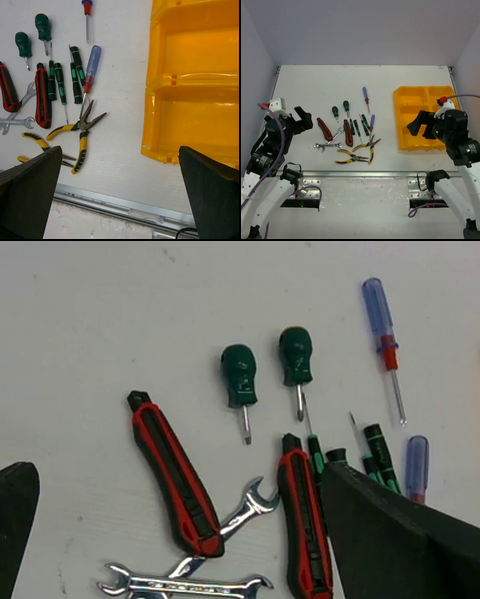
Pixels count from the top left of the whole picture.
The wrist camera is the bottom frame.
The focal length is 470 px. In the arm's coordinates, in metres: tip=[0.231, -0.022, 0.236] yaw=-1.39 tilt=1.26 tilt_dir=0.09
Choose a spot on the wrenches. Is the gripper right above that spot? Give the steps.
Wrenches: at (188, 588)
Where the gripper would land: (102, 549)
Offset right in the image ~ 0.070 m
Offset up in the image ~ -0.030 m
Image right, in the arm's axes = (cos(yaw), sin(yaw)) = (cos(-1.39), sin(-1.39)) = (0.180, -0.984)
Image up, in the arm's axes = (-sin(yaw), cos(yaw)) = (0.984, 0.180)
Move = offset right * image right + offset up * image up = 0.070 * (0.180, -0.984) + (-0.030) * (0.984, 0.180) = (-0.017, -0.074) m
Target = tip + move = (0.231, -0.022) + (-0.017, -0.074) = (0.214, -0.096) m
Length of the move = sqrt((-0.017)**2 + (-0.074)**2) = 0.076 m
Lined up (within 0.02 m)? 0.076 >= 0.02, so no
